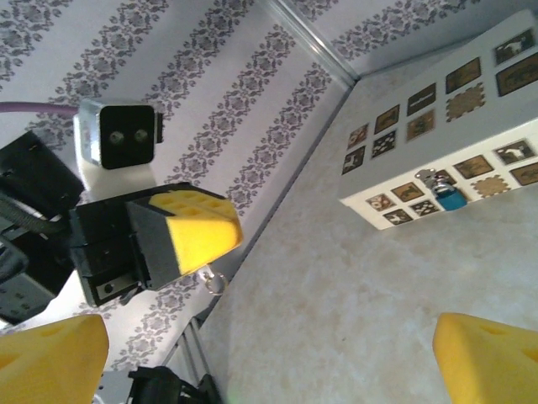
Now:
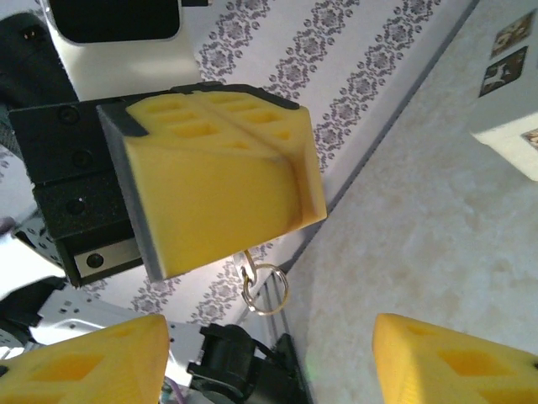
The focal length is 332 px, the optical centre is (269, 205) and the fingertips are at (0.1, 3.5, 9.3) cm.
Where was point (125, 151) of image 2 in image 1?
[166, 223]
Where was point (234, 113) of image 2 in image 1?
[200, 202]
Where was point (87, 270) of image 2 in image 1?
[104, 295]
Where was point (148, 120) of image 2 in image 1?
[167, 208]
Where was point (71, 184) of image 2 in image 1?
[102, 243]
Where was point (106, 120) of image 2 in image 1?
[143, 209]
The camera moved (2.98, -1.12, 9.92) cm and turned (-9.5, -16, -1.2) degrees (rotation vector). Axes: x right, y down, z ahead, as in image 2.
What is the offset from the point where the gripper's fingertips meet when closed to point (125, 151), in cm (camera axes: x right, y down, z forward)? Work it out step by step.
Match in image 1: (166, 223)
Lens distortion: small
With the camera's turn undone = (166, 223) rotated by (9.5, 16, 1.2) degrees = (262, 167)
Disparity in x = 262 - 125 = 137 px
Pixels from centre = 262 - 269 = -7 px
Depth = (focal length * move right - pixels from centre * move ahead) / disparity = (332 * 2.98 - (-7) * 9.92) / 137 = (989.36 - (-69.44)) / 137 = 1058.8 / 137 = 7.7 cm
Right of the camera = (x - centre x) * depth / focal length = (125 - 269) * 7.7 / 332 = -3.3 cm
Down from the camera = (y - centre y) * depth / focal length = (151 - 205) * 7.7 / 332 = -1.3 cm
Offset = (right, down, depth) - fingertips = (-3.3, -1.3, 7.7) - (0.1, 3.5, 9.3) = (-3.4, -4.8, -1.6) cm
If I closed now, would that point be between the fingertips? no
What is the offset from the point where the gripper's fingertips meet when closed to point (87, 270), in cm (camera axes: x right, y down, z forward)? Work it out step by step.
Match in image 1: (104, 295)
Lens distortion: small
With the camera's turn undone = (104, 295) rotated by (9.5, 16, 1.2) degrees = (210, 230)
Disparity in x = 210 - 87 = 123 px
Pixels from centre = 210 - 269 = -59 px
Depth = (focal length * move right - pixels from centre * move ahead) / disparity = (332 * 2.98 - (-59) * 9.92) / 123 = (989.36 - (-585.28)) / 123 = 1574.64 / 123 = 12.8 cm
Right of the camera = (x - centre x) * depth / focal length = (87 - 269) * 12.8 / 332 = -7.0 cm
Down from the camera = (y - centre y) * depth / focal length = (270 - 205) * 12.8 / 332 = 2.5 cm
Offset = (right, down, depth) - fingertips = (-7.0, 2.5, 12.8) - (0.1, 3.5, 9.3) = (-7.1, -1.0, 3.5) cm
If I closed now, would that point be between the fingertips? no
